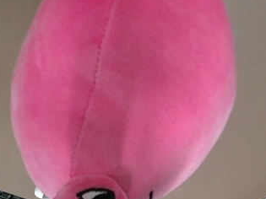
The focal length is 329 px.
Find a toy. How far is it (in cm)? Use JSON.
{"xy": [124, 77], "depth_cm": 16.0}
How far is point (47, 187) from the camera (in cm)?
17.0
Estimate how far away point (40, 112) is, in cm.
16.6
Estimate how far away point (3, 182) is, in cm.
120.0
